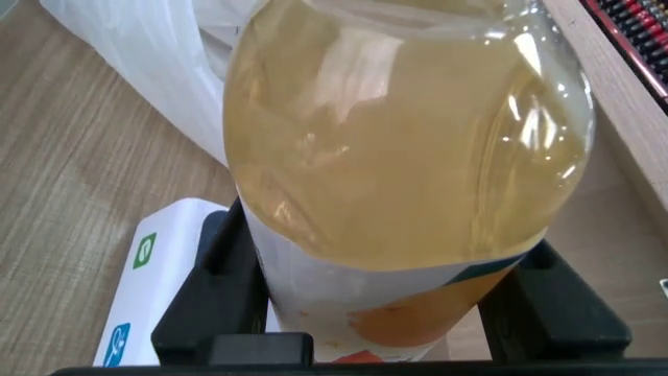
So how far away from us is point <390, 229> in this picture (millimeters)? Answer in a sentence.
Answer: Seen from the camera, point <390, 229> lies at a depth of 61 millimeters.
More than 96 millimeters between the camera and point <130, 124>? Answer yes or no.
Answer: Yes.
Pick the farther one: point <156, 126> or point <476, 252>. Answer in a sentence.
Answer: Out of point <156, 126> and point <476, 252>, the one further from the camera is point <156, 126>.
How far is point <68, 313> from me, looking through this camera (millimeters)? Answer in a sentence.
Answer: Point <68, 313> appears at a camera distance of 159 millimeters.
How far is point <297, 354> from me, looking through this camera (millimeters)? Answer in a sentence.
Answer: The depth of point <297, 354> is 61 millimeters.
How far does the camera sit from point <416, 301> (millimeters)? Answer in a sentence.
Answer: The depth of point <416, 301> is 69 millimeters.
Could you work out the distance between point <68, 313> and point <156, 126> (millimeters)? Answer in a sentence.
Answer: In the real scene, point <68, 313> and point <156, 126> are separated by 124 millimeters, point to point.
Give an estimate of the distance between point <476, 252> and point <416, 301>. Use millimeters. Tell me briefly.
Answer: Straight-line distance, point <476, 252> to point <416, 301>: 16 millimeters.
